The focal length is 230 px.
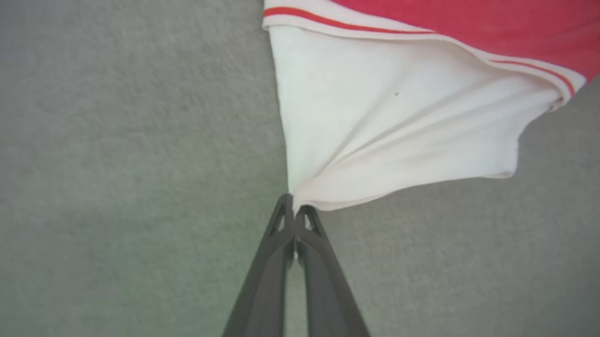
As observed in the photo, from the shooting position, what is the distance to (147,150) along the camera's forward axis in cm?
12.2

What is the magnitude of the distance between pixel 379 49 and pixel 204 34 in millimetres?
96

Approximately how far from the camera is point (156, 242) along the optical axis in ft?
0.396

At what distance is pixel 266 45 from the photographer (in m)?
0.125

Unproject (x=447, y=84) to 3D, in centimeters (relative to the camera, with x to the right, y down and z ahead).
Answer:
(7.8, -4.0, 11.9)

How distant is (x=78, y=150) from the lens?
123mm

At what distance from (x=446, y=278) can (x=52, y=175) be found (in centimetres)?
22.9

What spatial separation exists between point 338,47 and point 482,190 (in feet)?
0.362

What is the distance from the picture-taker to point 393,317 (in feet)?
0.413

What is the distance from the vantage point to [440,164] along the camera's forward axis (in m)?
0.119

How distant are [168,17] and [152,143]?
7.3 cm

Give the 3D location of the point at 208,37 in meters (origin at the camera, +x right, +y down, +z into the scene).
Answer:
(-0.050, -0.069, 0.126)

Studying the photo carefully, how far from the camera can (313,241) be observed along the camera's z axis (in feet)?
0.247

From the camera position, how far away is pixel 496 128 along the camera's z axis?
11.9 centimetres

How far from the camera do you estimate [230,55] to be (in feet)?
0.410

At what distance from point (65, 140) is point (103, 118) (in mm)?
26

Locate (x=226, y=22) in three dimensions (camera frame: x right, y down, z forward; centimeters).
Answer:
(-4.1, -7.7, 12.7)

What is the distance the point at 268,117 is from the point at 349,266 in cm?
9.2
